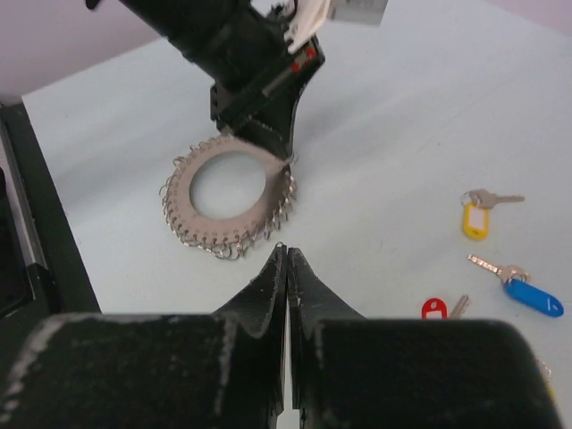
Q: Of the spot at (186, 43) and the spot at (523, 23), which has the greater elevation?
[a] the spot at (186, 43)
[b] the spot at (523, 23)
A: [a] the spot at (186, 43)
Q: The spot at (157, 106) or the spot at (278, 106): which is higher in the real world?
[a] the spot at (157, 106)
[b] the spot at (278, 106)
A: [b] the spot at (278, 106)
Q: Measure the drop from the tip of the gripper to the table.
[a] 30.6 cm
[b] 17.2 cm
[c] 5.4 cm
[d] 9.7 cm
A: [b] 17.2 cm
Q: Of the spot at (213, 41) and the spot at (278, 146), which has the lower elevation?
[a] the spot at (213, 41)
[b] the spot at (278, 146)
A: [b] the spot at (278, 146)
